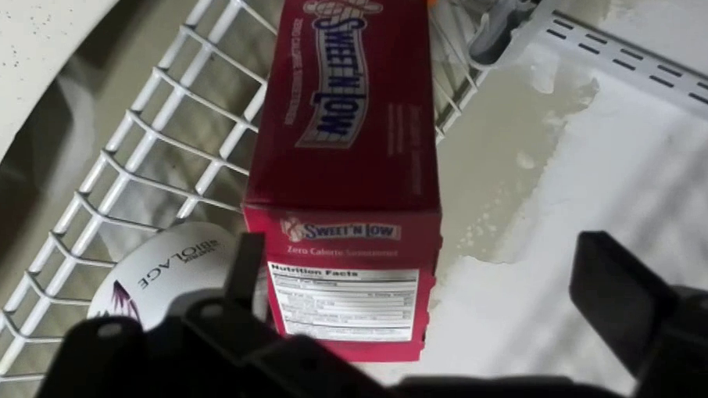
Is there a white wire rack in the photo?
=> Yes, a white wire rack is visible in the photo.
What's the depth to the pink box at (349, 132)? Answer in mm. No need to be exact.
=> 202
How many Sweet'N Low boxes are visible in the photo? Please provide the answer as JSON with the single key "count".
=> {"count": 1}
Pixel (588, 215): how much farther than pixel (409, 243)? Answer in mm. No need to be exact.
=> 300
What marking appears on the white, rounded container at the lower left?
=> The container bears the word "BIOLAGE" in dark lettering.
